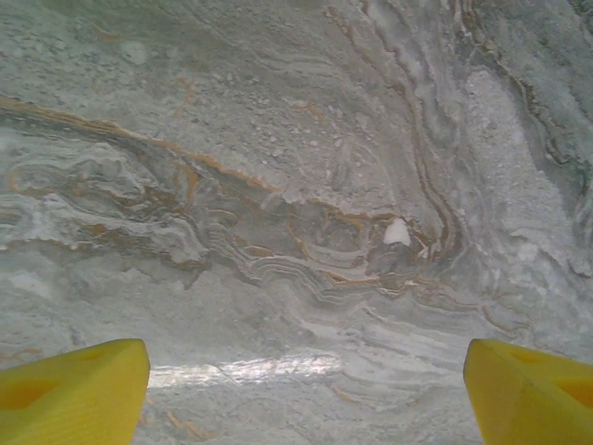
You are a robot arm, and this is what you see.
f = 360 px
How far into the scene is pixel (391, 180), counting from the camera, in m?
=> 0.232 metres.
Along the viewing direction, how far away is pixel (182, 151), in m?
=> I'd estimate 0.181 metres.
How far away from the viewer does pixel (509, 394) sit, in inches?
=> Around 3.0 inches.
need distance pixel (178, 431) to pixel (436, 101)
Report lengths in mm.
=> Straight line: 253 millimetres.
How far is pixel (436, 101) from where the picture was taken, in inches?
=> About 9.4 inches.
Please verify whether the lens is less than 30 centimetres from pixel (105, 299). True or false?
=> True.
